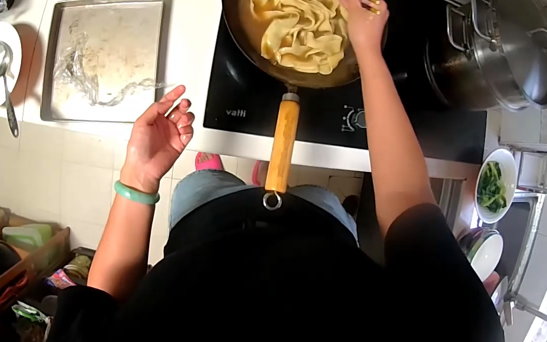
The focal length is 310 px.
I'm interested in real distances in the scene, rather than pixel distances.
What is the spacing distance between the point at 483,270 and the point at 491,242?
99 mm

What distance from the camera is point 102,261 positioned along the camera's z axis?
0.366 metres

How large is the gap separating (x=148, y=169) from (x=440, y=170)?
2.861 feet

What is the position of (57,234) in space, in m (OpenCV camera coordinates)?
(-1.095, 0.372, 1.273)

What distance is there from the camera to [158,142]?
0.410 metres

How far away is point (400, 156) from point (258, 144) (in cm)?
31.8

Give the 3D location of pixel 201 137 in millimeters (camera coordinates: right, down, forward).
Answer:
(-147, -67, 616)

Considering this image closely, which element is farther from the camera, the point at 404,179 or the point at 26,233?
the point at 26,233

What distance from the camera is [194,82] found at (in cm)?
60.1

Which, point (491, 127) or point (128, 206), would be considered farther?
point (491, 127)

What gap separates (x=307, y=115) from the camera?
79.9 cm

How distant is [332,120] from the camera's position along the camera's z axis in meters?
0.736

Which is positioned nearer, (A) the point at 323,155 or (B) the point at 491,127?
(A) the point at 323,155

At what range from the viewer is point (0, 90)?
0.478 m

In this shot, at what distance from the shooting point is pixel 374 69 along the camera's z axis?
1.397ft

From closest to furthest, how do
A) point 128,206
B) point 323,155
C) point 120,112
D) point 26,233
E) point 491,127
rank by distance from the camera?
1. point 128,206
2. point 120,112
3. point 323,155
4. point 491,127
5. point 26,233

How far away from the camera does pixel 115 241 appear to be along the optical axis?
37.3 centimetres

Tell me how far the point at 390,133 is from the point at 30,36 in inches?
31.93

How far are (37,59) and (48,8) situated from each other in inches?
5.18

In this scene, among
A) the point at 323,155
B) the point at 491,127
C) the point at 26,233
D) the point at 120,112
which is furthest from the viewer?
the point at 26,233

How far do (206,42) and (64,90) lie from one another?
350 millimetres

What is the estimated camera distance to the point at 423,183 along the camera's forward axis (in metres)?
0.388

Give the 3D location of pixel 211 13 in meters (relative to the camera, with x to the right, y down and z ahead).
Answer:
(-0.132, -0.333, 0.581)
